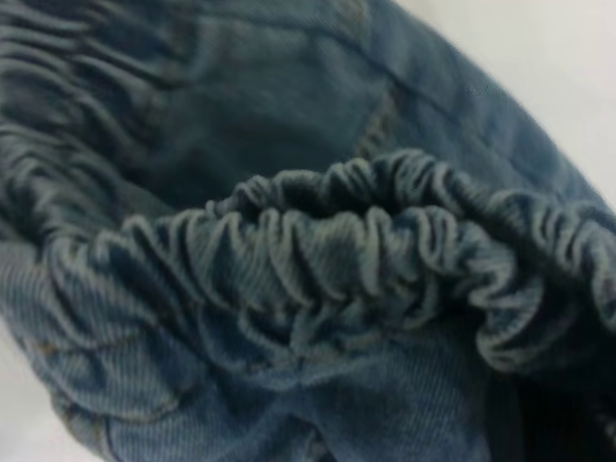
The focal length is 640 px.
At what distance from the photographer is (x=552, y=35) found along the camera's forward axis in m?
0.226

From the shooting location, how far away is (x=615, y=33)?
248 millimetres

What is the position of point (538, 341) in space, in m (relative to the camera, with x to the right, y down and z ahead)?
(0.037, 0.018, 0.102)

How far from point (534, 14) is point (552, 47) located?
0.015 m

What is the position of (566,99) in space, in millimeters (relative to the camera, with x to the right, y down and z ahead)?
(94, -48, 234)

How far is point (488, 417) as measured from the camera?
11.3 cm

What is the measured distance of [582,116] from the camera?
24.1cm

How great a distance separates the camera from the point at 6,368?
13.4 cm

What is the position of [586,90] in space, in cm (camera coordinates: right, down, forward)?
(10.4, -5.3, 24.1)

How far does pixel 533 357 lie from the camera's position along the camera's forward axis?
0.103 m

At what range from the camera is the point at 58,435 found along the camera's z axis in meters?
0.141

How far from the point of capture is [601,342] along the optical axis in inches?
3.90

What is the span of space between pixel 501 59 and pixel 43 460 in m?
0.176

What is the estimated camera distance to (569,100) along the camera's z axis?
0.236 meters
